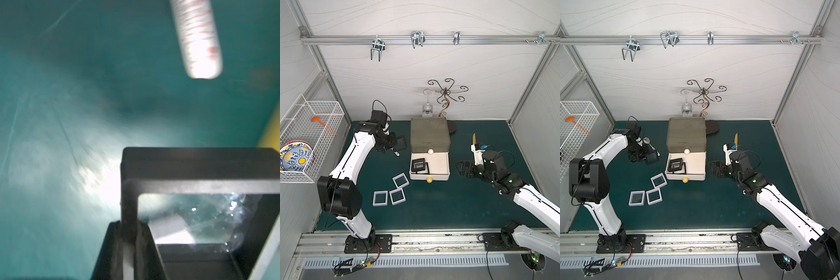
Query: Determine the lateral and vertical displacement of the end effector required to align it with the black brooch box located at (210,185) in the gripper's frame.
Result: Roughly 3.0 centimetres right and 3.6 centimetres up.
